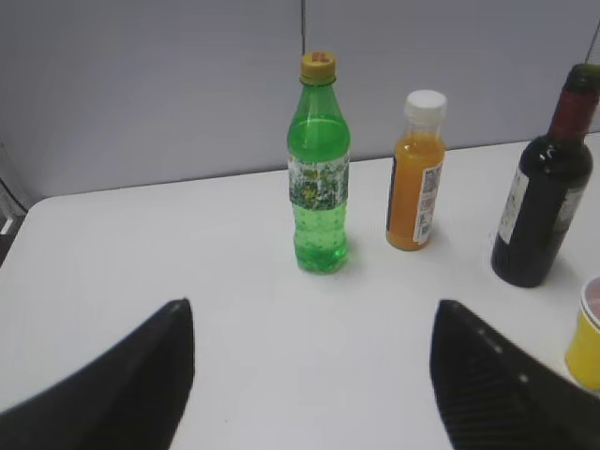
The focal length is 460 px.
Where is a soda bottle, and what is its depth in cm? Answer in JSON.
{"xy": [320, 133], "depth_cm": 38.3}
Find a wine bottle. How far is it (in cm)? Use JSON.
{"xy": [555, 164], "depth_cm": 37.9}
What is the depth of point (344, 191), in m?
0.429
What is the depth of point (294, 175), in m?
0.412
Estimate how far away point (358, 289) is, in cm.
46.5
